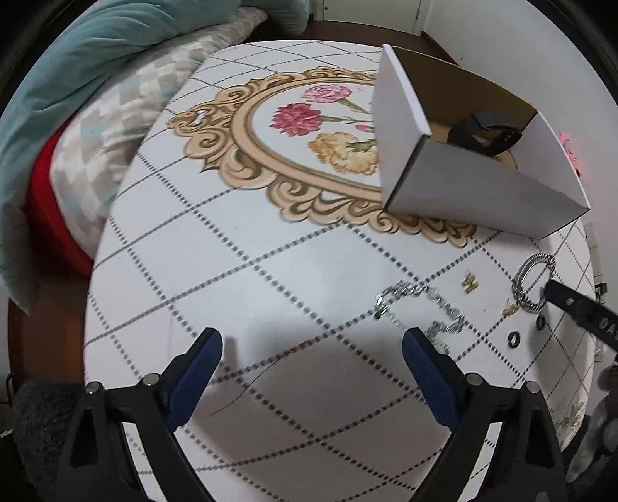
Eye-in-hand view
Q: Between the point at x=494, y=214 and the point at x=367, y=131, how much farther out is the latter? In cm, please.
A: Just about 4.4 centimeters.
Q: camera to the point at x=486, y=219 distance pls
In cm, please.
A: Somewhere near 13.8 centimeters.
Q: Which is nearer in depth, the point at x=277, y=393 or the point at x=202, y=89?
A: Pretty sure it's the point at x=277, y=393.
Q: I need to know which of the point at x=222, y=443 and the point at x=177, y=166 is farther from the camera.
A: That would be the point at x=177, y=166.
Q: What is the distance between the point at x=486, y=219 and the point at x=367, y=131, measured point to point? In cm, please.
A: Around 12.0 centimeters, point to point.
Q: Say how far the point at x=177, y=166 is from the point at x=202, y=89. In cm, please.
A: I'd say 12.7 centimeters.
